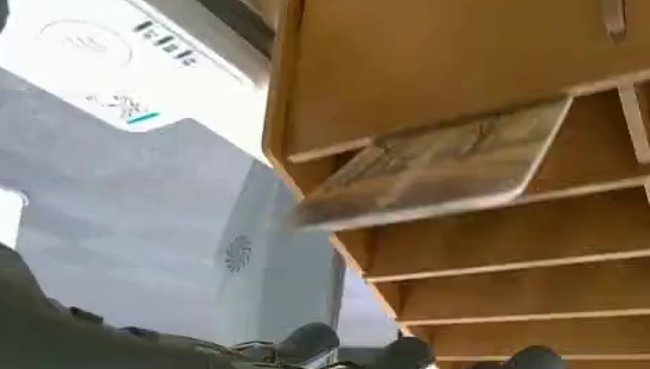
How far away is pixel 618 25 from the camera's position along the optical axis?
112 millimetres

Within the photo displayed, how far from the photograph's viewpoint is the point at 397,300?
213 mm

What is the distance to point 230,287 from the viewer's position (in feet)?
4.834

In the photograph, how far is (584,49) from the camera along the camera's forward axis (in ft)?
0.384

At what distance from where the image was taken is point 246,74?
21.3 cm

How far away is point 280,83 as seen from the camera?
0.180 meters

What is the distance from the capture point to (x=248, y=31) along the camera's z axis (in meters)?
0.213

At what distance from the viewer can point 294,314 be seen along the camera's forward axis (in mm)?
1457
